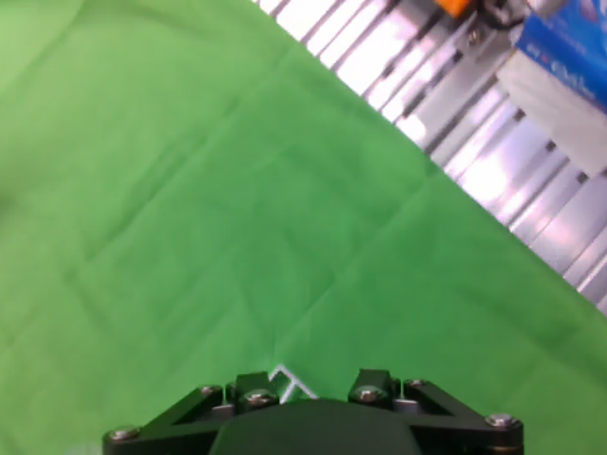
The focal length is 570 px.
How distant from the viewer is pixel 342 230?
1.725 ft

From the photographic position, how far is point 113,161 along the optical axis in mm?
551

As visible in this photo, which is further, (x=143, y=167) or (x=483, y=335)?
(x=143, y=167)

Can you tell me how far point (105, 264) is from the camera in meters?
0.544

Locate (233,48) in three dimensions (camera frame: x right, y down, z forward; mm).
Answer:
(-67, -171, 548)

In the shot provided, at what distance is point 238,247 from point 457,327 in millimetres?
213

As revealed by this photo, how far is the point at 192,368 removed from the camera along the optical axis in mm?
529

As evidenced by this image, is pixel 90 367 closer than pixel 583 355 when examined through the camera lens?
No

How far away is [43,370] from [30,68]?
288 millimetres

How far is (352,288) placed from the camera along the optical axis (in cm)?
52.1

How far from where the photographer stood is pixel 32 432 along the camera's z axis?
53.7 centimetres

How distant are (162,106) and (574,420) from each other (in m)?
0.467

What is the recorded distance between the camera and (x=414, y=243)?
0.516 meters

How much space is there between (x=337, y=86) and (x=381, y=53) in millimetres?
54

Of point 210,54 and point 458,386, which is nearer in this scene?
point 458,386

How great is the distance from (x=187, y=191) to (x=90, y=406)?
8.48 inches

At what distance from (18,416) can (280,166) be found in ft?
1.094

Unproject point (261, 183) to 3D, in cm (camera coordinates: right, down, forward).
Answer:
(-4.0, -4.1, 53.7)

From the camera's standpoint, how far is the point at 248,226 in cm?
53.5

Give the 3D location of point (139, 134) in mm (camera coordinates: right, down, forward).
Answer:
(-156, -89, 551)

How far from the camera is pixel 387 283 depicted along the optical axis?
0.518m
